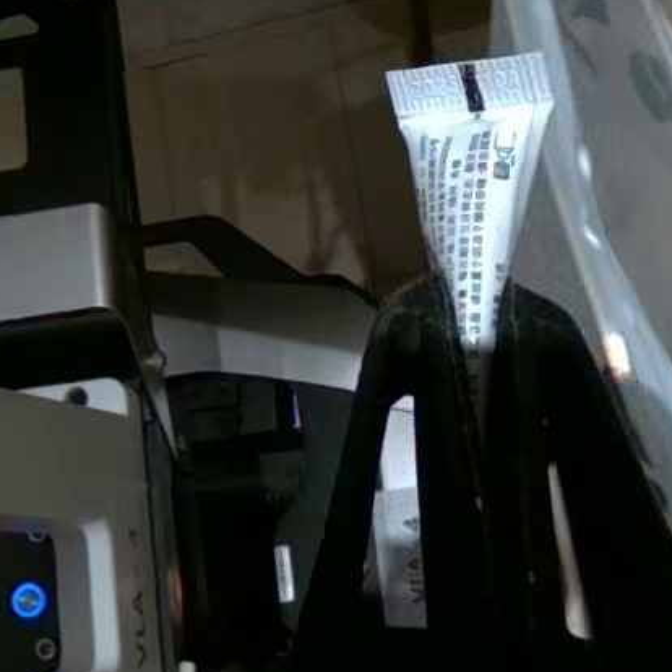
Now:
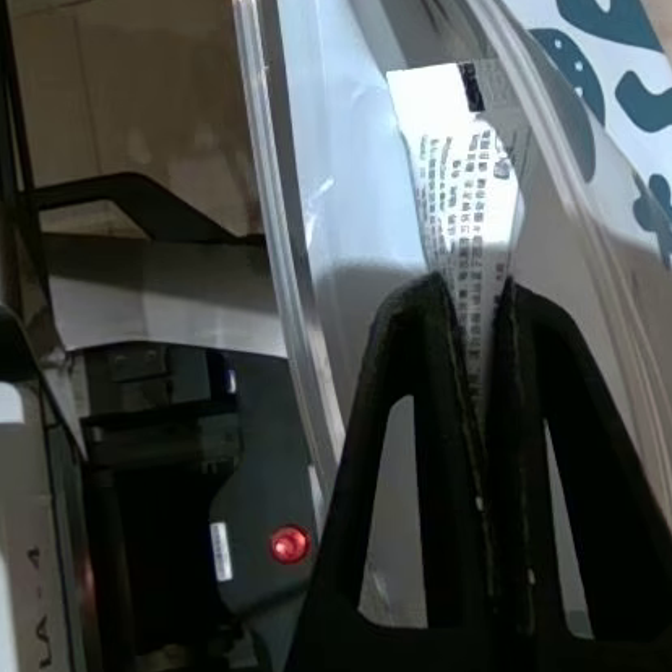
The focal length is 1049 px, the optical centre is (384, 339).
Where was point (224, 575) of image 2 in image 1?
[287, 596]
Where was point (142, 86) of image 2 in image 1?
[215, 143]
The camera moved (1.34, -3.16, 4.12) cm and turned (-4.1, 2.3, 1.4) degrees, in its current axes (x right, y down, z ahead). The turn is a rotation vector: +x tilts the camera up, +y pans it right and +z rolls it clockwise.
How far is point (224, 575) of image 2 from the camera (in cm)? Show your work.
In image 1: (287, 596)
Lens distortion: small
Corrected for the turn = (287, 596) rotated by (4.1, -2.3, -1.4) degrees = (251, 521)
Parallax in y = 521 - 575 = -54 px
Pixels from centre = 521 - 339 = 182 px
Depth = (focal length * move down - pixels from centre * move ahead) / parallax = (1049 * (-3.16) - 182 * 4.12) / (-54) = (-3314.84 - 749.84) / (-54) = -4064.68 / (-54) = 75.3 cm
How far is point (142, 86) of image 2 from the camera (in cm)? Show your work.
In image 1: (215, 143)
Lens distortion: small
Corrected for the turn = (215, 143) rotated by (4.1, -2.3, -1.4) degrees = (163, 67)
Parallax in x = 163 - 142 = 21 px
Pixels from centre = 163 - 384 = -221 px
Depth = (focal length * move right - pixels from centre * move ahead) / parallax = (1049 * 1.34 - (-221) * 4.12) / 21 = (1405.66 - (-910.52)) / 21 = 2316.18 / 21 = 110.3 cm
